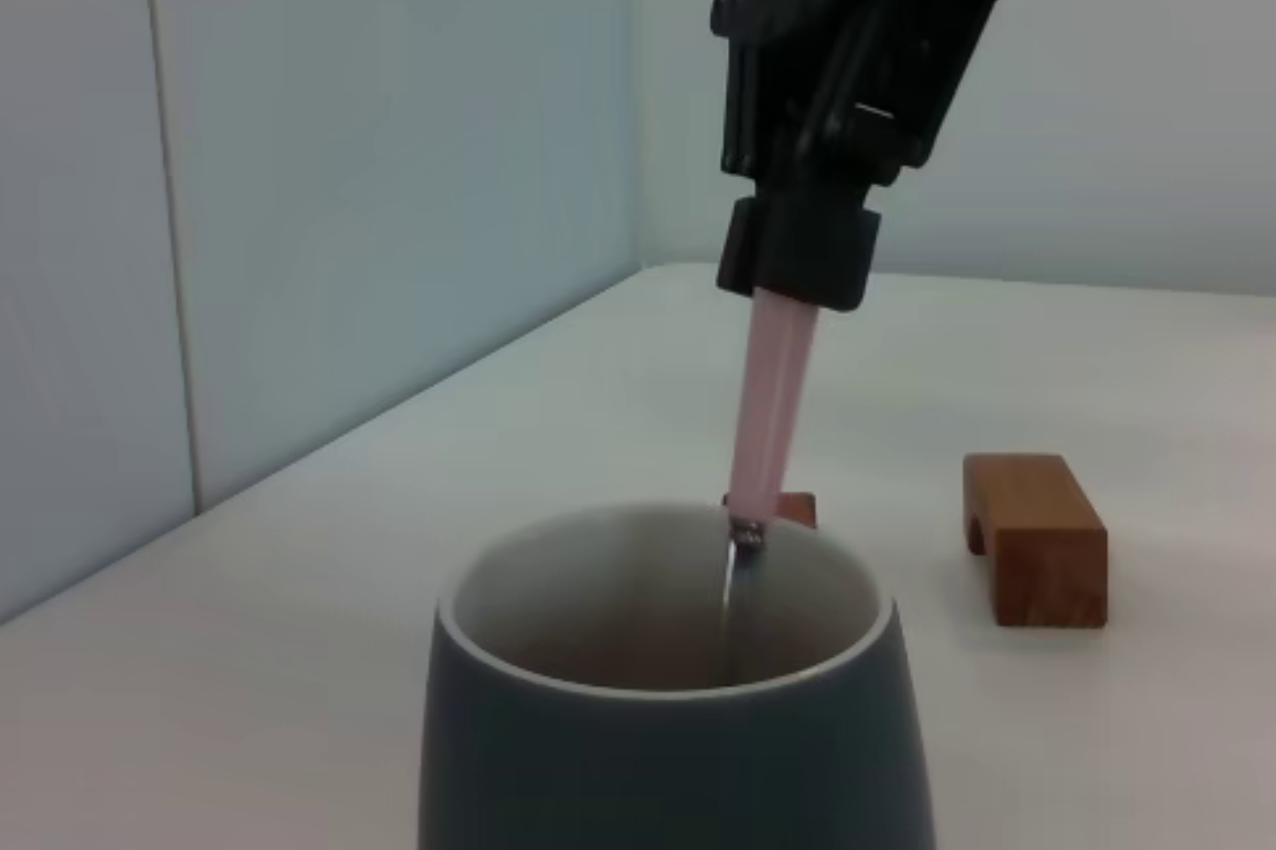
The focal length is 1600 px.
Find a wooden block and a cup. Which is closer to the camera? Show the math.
Wooden block: pixel (1032, 519), depth ≈ 45.2 cm
Cup: pixel (593, 725), depth ≈ 24.4 cm
Comparison: 24.4 < 45.2
Closer: cup
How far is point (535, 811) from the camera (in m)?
0.25
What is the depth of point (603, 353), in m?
0.76
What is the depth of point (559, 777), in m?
0.25
